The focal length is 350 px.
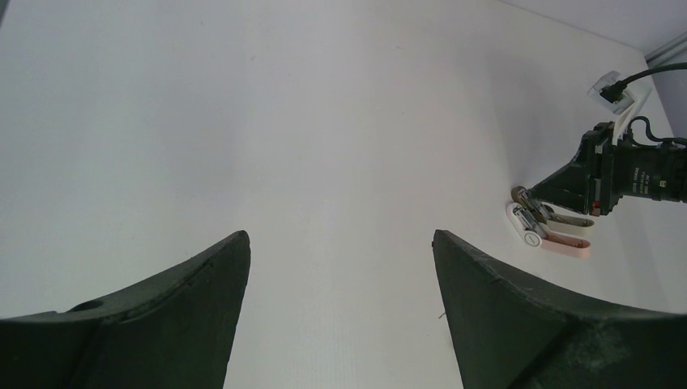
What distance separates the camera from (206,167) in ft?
1.202

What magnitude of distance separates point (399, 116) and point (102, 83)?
347mm

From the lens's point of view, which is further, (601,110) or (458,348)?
(601,110)

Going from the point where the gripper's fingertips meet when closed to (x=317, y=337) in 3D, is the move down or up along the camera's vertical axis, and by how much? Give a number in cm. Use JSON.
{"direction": "down", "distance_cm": 12.4}

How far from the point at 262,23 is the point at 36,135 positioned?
276 mm

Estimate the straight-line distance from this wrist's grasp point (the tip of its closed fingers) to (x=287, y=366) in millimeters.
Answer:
241

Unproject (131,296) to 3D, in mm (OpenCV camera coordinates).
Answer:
(-50, 23, 80)

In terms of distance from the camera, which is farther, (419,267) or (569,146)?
(569,146)

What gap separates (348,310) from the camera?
37.2 cm

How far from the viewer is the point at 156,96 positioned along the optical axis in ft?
1.218

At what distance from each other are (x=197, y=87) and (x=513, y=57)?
1.740ft

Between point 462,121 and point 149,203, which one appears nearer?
point 149,203

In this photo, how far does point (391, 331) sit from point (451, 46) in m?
0.450

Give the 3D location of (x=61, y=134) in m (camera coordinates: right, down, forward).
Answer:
(-0.270, -0.059, 0.327)

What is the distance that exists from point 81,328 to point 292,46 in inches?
17.97

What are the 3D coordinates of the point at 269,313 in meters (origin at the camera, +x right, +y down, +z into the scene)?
(-0.076, 0.114, 0.344)

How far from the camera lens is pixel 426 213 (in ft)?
1.465

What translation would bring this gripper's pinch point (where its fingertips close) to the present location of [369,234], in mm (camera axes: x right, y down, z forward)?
(28, 26, 259)

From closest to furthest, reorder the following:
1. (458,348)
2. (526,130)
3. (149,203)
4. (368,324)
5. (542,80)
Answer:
(458,348) < (149,203) < (368,324) < (526,130) < (542,80)

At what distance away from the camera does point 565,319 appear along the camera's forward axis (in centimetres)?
6.1

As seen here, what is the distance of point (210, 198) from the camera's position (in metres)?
0.358

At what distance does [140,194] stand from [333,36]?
322 millimetres

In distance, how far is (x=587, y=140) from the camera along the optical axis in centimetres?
39.6

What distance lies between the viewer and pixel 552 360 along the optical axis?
2.54 inches

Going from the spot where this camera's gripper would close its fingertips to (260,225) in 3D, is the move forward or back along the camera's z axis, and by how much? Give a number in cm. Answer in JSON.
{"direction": "forward", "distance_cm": 21.8}

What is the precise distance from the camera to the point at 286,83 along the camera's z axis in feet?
1.421

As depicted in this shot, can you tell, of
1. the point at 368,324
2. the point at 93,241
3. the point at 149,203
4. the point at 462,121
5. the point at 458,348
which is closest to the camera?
the point at 458,348
